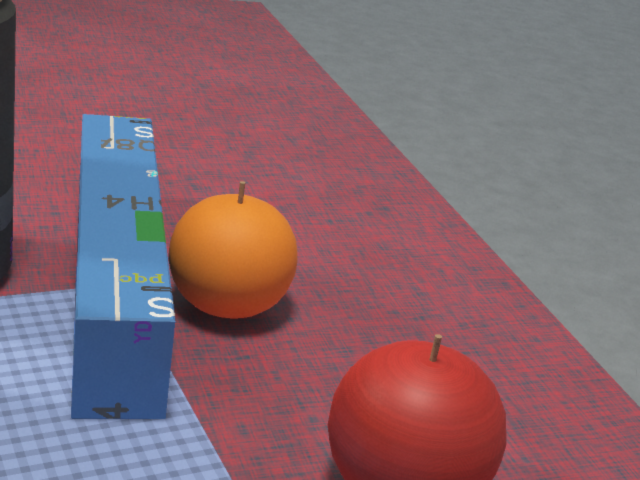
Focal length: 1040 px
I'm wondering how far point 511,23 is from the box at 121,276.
Around 436.5 centimeters.

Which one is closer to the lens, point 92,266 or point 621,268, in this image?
The nearer one is point 92,266.

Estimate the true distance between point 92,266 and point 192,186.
Around 19.7 centimeters.

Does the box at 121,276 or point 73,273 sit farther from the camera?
Point 73,273 is deeper.

